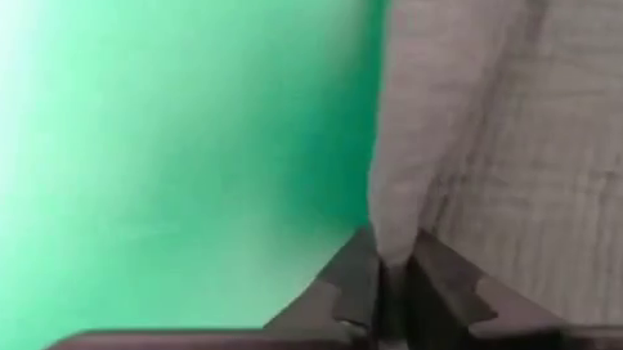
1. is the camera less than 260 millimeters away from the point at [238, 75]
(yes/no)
Yes.
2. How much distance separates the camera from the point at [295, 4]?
It's about 107 millimeters away.
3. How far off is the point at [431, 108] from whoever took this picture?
Looks like 107 millimeters.
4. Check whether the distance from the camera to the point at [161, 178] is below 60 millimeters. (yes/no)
No.
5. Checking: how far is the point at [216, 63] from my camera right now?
Roughly 110 millimeters.
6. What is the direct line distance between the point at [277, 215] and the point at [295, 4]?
About 56 millimeters, straight-line.
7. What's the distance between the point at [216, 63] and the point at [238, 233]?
The distance is about 48 millimeters.
